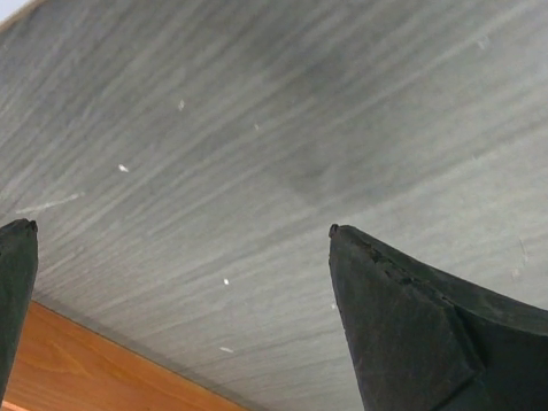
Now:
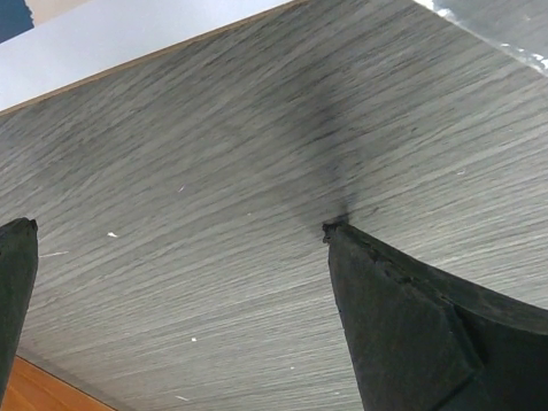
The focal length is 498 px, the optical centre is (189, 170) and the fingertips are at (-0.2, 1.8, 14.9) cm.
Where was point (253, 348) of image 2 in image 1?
[288, 286]
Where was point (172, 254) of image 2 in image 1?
[187, 184]
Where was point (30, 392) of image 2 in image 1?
[75, 349]
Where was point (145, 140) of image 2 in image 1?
[134, 54]
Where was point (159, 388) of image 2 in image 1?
[202, 340]
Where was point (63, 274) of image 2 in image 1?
[85, 219]
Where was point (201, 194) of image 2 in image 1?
[203, 109]
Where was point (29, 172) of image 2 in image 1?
[29, 107]
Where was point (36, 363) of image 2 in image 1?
[78, 321]
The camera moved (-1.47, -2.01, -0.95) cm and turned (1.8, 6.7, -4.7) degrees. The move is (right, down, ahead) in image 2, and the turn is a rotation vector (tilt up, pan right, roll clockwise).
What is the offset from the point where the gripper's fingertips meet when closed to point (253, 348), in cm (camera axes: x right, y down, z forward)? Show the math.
Same point in image 1: (288, 286)
Lens distortion: small
Corrected for the turn = (288, 286) rotated by (-1.8, -6.7, 4.7) degrees = (219, 306)
Shift in y = 306 - 348 = -42 px
Pixels from centre = 306 - 170 = 136 px
Depth = (focal length * move down - pixels from centre * move ahead) / shift = (498 * (-2.01) - 136 * (-0.95)) / (-42) = (-1000.98 - (-129.2)) / (-42) = -871.78 / (-42) = 20.8 cm
Right of the camera = (x - centre x) * depth / focal length = (253 - 189) * 20.8 / 498 = 2.7 cm
Down from the camera = (y - centre y) * depth / focal length = (348 - 170) * 20.8 / 498 = 7.4 cm
From the fingertips = (right, down, depth) - fingertips = (2.7, 7.4, 20.8) - (-0.2, 1.8, 14.9) = (2.9, 5.6, 5.9) cm
Between the fingers? no
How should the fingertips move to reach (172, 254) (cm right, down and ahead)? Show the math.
Same point in image 1: (187, 184)
Lens distortion: small
Corrected for the turn = (187, 184) rotated by (-1.8, -6.7, 4.7) degrees = (127, 197)
Shift in y = 197 - 254 = -57 px
Pixels from centre = 197 - 170 = 27 px
Depth = (focal length * move down - pixels from centre * move ahead) / shift = (498 * (-2.01) - 27 * (-0.95)) / (-57) = (-1000.98 - (-25.65)) / (-57) = -975.33 / (-57) = 17.1 cm
Right of the camera = (x - centre x) * depth / focal length = (172 - 189) * 17.1 / 498 = -0.6 cm
Down from the camera = (y - centre y) * depth / focal length = (254 - 170) * 17.1 / 498 = 2.9 cm
From the fingertips = (right, down, depth) - fingertips = (-0.6, 2.9, 17.1) - (-0.2, 1.8, 14.9) = (-0.4, 1.1, 2.2) cm
Between the fingers? no
